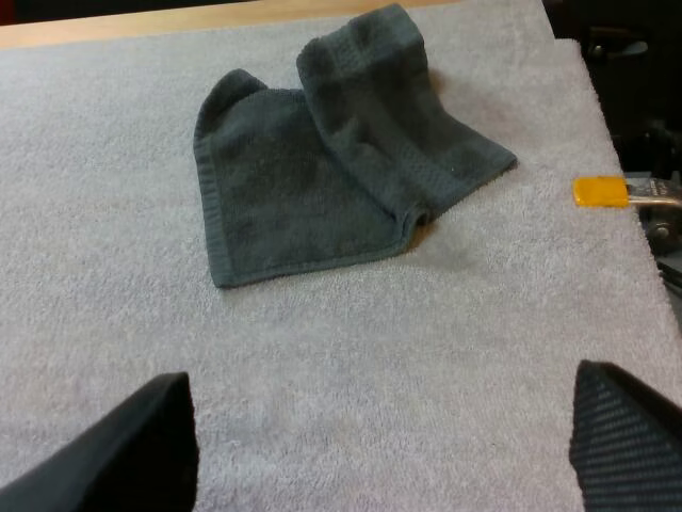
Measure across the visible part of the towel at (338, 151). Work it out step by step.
Real size ≈ 20.0 cm
Edges: (204, 210), (441, 107)
Apparent size = √((441 - 204)² + (210 - 107)²) = 258 px
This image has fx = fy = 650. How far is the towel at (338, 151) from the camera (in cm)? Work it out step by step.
Distance from the camera = focal length × real size / apparent size = 650 × 20.0 / 258 = 50.4 cm
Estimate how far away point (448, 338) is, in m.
0.38
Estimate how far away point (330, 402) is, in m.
0.37
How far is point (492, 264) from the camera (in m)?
0.42
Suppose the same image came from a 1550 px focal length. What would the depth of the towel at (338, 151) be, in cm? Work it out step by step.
Distance from the camera = focal length × real size / apparent size = 1550 × 20.0 / 258 = 120.2 cm
